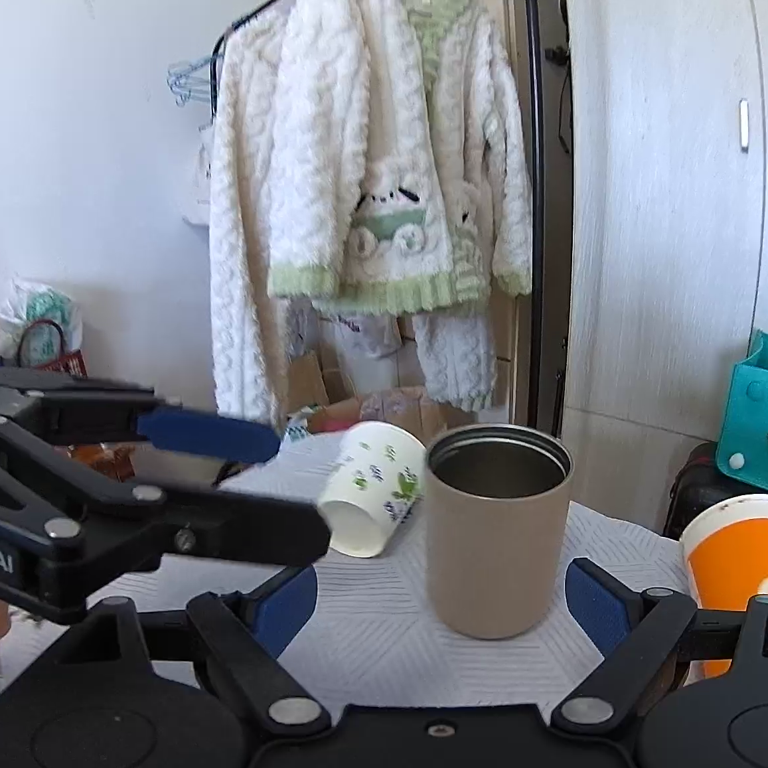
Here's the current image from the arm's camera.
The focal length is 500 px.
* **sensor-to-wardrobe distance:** 57.4 centimeters.
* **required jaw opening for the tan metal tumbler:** 6.9 centimeters.
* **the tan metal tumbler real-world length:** 12.0 centimeters.
